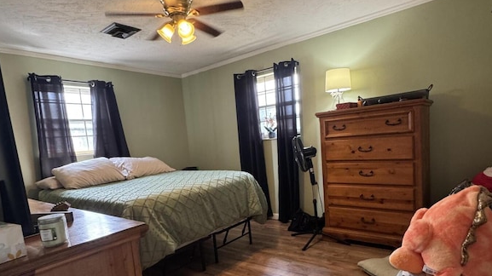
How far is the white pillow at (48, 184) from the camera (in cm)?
308.0
